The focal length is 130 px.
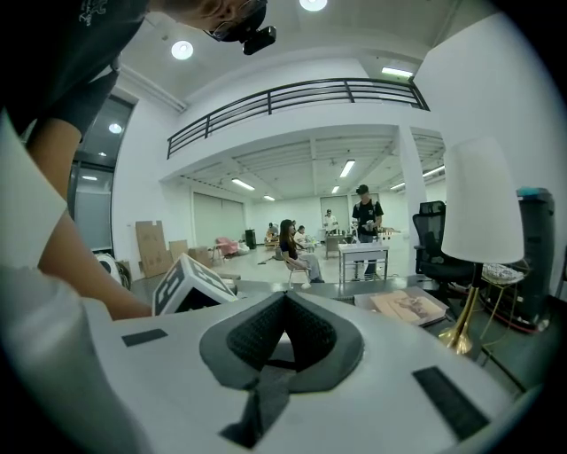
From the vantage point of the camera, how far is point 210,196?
4.695 meters

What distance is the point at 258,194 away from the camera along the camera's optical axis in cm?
571.6

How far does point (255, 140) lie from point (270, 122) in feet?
1.279

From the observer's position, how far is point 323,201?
18.896ft

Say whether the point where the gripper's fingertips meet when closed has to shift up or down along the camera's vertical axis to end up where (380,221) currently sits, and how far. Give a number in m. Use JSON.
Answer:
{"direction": "up", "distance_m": 0.145}

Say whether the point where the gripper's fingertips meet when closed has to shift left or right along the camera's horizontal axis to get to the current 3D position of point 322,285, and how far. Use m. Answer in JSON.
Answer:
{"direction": "right", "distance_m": 0.542}

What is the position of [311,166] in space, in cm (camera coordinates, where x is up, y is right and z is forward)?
(174.3, 75.8, 364.4)

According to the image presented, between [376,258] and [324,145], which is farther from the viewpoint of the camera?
[324,145]

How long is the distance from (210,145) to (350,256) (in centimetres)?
316.8

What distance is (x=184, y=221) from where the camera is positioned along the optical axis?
3541 mm

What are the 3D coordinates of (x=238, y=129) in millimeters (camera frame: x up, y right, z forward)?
(1735, -829, 2034)

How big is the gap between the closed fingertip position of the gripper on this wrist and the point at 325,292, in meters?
1.784

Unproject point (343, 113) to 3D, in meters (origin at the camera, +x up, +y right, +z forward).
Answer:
(1.743, 0.898, 1.620)

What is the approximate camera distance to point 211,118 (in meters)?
2.359

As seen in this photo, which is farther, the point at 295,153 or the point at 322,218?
the point at 322,218

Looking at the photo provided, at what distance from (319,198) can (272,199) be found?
2.142 metres

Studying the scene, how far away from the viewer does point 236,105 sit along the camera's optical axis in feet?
7.231

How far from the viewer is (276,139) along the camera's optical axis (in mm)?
2058

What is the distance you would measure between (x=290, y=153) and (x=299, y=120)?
3.852ft

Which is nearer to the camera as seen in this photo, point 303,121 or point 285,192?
point 303,121

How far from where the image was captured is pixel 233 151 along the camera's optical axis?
7.411 ft

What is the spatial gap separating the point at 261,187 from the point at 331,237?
10.616 feet

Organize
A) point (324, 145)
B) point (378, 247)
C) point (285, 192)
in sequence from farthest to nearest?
point (285, 192) → point (324, 145) → point (378, 247)

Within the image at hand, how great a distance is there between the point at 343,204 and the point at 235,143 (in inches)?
196.05

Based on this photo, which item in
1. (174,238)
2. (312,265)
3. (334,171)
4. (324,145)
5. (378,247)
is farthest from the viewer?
(334,171)

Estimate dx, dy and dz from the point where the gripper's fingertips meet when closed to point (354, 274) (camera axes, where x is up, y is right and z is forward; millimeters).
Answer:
(-703, 1111, 1821)

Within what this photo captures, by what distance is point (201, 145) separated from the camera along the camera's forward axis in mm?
2258
